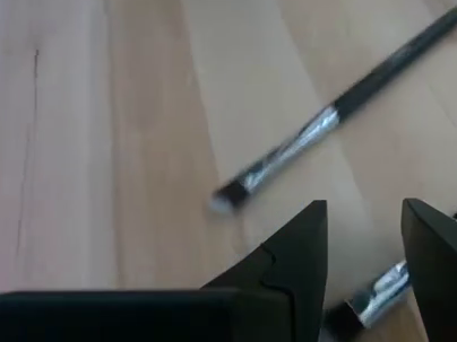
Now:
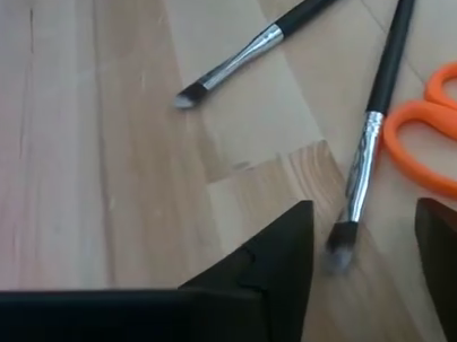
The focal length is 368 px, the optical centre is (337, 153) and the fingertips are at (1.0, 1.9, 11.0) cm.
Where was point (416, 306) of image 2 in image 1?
out of view
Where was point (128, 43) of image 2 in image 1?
[152, 112]
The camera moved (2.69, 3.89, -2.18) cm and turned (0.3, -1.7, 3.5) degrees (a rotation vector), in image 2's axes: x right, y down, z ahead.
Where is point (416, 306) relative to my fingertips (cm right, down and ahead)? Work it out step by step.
Same point in image 1: out of view, so can't triangulate
Depth by eye ≈ 9.7 cm
Right of the camera = (x - centre x) · depth / focal length = (416 - 337) · 9.7 / 368 = 2.1 cm
Down from the camera = (y - centre y) · depth / focal length = (306 - 153) · 9.7 / 368 = 4.0 cm
From the fingertips = (right, down, depth) - fingertips = (2.1, 4.0, 9.7) - (1.0, 1.9, 11.0) = (1.1, 2.1, -1.3) cm
If I closed now, would that point be between the fingertips? maybe
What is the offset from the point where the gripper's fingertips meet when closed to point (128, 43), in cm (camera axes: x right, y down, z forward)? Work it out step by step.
Same point in image 1: (152, 112)
Lens distortion: small
Without the rotation = (152, 112) rotated by (-0.3, 1.7, -3.5) degrees = (164, 125)
Disparity in y = 125 - 43 = 82 px
Pixels from centre = 125 - 153 = -28 px
Depth = (focal length · move down - pixels from centre · move ahead) / disparity = (368 · 3.89 - (-28) · (-2.18)) / 82 = (1431.52 - 61.04) / 82 = 1370.48 / 82 = 16.7 cm
Right of the camera ≈ -9.6 cm
Down from the camera ≈ -5.1 cm
From the fingertips = (right, down, depth) - fingertips = (-9.6, -5.1, 16.7) - (1.0, 1.9, 11.0) = (-10.6, -7.0, 5.7) cm
If I closed now, would that point be between the fingertips? no
